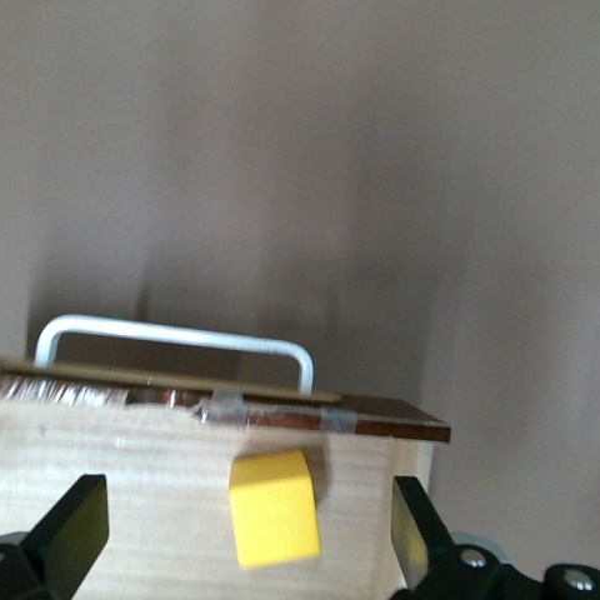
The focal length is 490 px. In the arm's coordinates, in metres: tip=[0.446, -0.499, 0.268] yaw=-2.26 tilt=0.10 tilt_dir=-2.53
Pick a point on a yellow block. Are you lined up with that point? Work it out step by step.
Yellow block: at (275, 509)
Going straight down, the gripper lands at: (244, 392)
Offset right in the image ≈ 0.016 m
Offset up in the image ≈ -0.073 m
Image right, in the arm's axes = (cos(yaw), sin(yaw)) = (cos(-2.26), sin(-2.26)) = (-0.636, -0.772)
Image up, in the arm's axes = (-sin(yaw), cos(yaw)) = (0.772, -0.636)
Move = offset right × image right + offset up × image up = 0.016 × (-0.636, -0.772) + (-0.073) × (0.772, -0.636) = (-0.067, 0.034) m
New position = tip + move = (0.446, -0.499) + (-0.067, 0.034) = (0.379, -0.465) m
Distance to move = √((-0.067)² + 0.034²) = 0.075 m
Lined up (within 0.02 m)? 0.075 ≥ 0.02, so no
